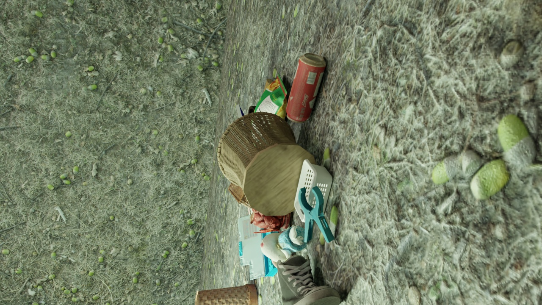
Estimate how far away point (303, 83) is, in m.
0.94
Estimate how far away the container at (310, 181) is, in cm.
88.8
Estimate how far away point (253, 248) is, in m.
1.22
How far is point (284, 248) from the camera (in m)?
0.95
